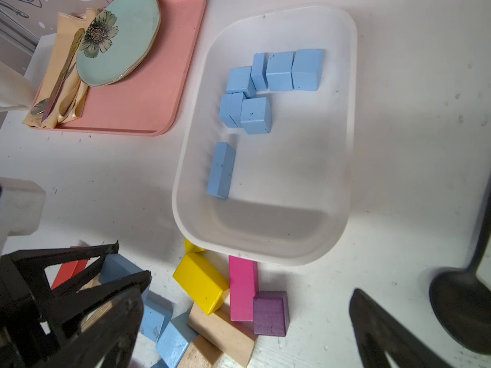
Is the black spoon at x=470, y=311 left or right of the gripper, and by how much? A rough figure will do.
=> Right 17 centimetres
Which way should I jog the tool to line it up with the white bin at x=350, y=127, left or right?
=> Right
How far must the jaws travel forward to reach the level of the black spoon at x=470, y=311? A rough figure will do.
=> 4 centimetres
